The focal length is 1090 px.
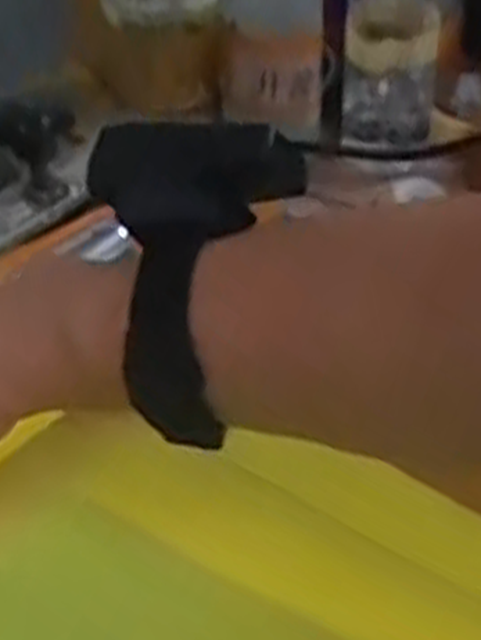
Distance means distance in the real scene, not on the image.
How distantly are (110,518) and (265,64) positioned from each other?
0.362 meters

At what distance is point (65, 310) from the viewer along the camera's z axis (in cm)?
36.1

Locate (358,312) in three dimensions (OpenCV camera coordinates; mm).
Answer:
(34, -2, 317)

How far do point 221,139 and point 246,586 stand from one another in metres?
0.208

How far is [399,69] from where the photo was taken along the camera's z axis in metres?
0.754

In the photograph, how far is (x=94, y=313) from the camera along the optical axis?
0.359 m

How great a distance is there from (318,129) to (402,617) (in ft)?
1.450

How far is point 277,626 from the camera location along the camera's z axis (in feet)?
1.519

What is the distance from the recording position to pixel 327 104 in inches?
31.04

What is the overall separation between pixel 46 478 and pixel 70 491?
0.56 inches

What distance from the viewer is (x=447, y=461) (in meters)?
0.344

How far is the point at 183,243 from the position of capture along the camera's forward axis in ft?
1.209

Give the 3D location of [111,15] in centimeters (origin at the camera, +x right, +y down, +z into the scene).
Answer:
(-9.4, -22.3, 85.0)

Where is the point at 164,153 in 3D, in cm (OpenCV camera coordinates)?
(-2.5, -5.4, 37.1)

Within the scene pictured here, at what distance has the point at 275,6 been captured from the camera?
730 millimetres

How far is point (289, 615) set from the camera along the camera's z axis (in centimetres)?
46.3

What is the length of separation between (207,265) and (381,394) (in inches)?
2.71
